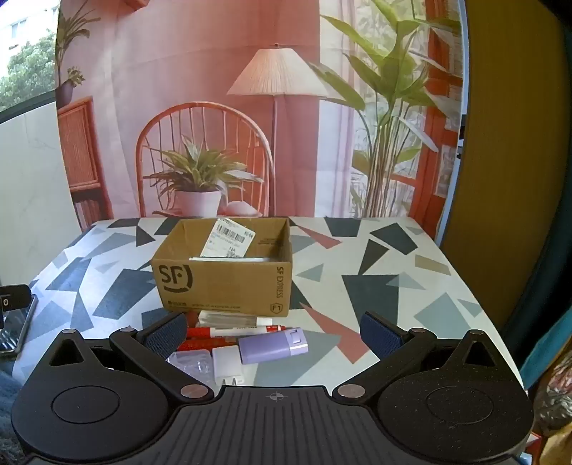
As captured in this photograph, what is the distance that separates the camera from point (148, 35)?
1.576 feet

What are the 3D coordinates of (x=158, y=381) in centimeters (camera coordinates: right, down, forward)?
(-3.0, 3.4, 6.0)

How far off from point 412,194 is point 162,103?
2.400 ft

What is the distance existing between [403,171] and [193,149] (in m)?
0.571

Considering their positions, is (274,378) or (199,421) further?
(274,378)

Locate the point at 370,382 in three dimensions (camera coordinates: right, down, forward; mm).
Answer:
(25, 34, 59)

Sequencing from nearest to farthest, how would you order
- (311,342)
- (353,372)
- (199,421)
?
(199,421)
(353,372)
(311,342)

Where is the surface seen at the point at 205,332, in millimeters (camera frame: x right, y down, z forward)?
(-97, 117, 358)

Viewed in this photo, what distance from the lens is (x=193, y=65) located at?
1.748 ft

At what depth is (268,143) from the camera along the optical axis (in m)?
0.641

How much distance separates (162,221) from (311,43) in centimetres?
62.2

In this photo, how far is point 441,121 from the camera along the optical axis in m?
0.538

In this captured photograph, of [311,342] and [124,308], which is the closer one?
[311,342]

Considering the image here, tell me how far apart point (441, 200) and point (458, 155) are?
14.2cm

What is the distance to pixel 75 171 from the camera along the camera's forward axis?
699 millimetres

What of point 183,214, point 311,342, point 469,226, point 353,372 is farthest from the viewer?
point 183,214

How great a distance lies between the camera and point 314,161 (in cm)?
66.1

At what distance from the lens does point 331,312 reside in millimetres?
416

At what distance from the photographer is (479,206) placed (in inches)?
21.19

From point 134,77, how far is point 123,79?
41 millimetres

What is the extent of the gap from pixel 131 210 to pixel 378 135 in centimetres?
76.6

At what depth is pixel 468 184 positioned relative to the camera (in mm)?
557

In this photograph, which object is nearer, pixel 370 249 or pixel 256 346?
pixel 256 346
